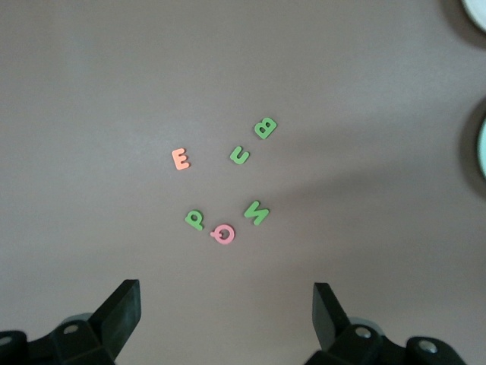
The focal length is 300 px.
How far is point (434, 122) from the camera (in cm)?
45.9
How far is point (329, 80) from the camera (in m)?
0.45
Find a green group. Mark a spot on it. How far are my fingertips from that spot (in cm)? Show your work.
Where the fingertips would meet: pixel (226, 297), depth ≈ 16.4 cm
Green group: pixel (257, 213), depth ≈ 47.8 cm
Ahead = object depth - fingertip depth = 47.8 - 16.4 = 31.4 cm
Right of the fingertips ≈ 2.9 cm
Down from the fingertips ≈ -1.8 cm
Straight-line distance = √(ahead² + right² + down²) = √(31.4² + 2.9² + (-1.8)²) = 31.6 cm
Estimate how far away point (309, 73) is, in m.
0.45
